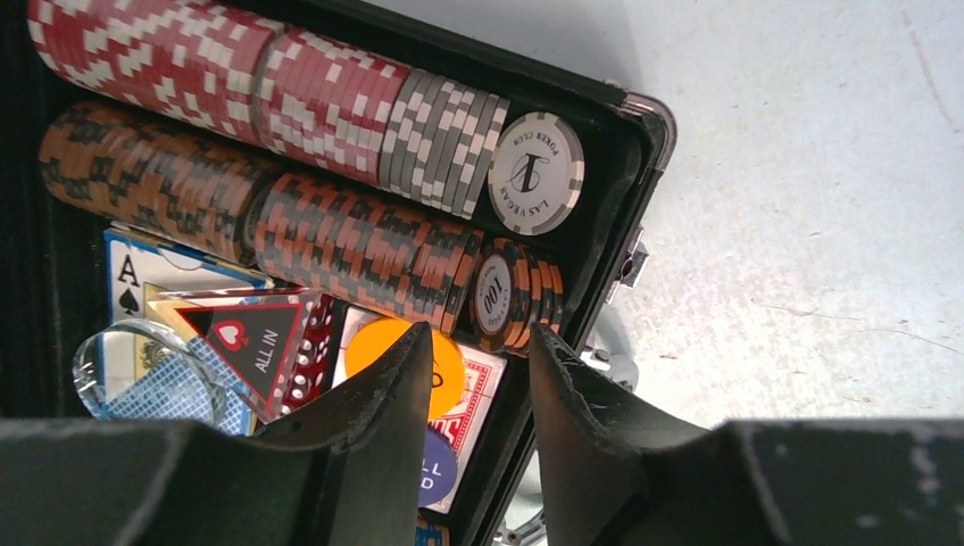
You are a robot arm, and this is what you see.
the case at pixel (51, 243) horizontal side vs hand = left
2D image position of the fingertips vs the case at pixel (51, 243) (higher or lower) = lower
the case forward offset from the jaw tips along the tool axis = 0.04 metres
